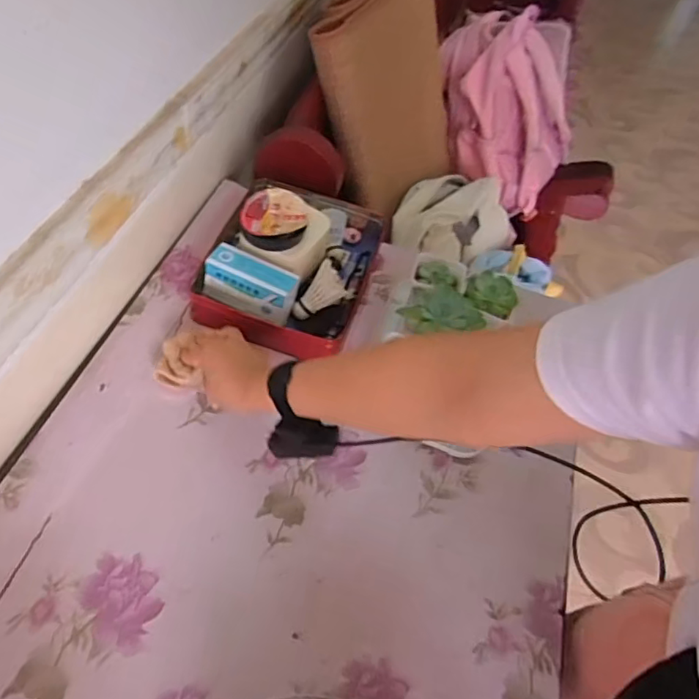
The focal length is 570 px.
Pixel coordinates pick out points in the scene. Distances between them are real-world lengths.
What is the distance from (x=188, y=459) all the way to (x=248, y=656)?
0.208 m

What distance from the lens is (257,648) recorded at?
566 mm

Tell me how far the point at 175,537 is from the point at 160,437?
4.53 inches

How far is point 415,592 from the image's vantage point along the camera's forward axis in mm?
622

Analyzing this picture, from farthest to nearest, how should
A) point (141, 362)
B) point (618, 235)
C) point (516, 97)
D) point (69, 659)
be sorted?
point (618, 235)
point (516, 97)
point (141, 362)
point (69, 659)

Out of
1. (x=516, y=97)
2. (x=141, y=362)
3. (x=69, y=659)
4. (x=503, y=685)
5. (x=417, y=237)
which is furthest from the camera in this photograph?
(x=516, y=97)

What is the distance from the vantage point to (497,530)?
66.6 cm

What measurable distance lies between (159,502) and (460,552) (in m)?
0.330

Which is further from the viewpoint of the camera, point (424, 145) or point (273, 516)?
point (424, 145)

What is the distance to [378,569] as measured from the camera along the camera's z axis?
0.627 m

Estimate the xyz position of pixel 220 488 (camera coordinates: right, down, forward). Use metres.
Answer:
(-0.146, 0.154, 0.644)

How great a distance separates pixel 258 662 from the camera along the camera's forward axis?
0.558 meters

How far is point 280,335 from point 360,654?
352 mm

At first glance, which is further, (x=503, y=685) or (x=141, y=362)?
(x=141, y=362)

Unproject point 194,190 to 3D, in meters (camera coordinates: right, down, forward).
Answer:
(-0.267, -0.273, 0.941)

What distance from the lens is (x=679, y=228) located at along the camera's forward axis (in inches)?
88.68

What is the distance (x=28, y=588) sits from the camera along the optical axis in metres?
0.552

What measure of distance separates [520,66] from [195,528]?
113.1 cm

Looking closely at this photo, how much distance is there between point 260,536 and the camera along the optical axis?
62.4 centimetres

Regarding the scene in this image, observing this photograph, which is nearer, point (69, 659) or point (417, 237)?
point (69, 659)

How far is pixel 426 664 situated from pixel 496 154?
40.34 inches

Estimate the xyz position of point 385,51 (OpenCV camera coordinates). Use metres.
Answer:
(0.058, -0.496, 0.925)

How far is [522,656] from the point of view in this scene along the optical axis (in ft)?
1.985
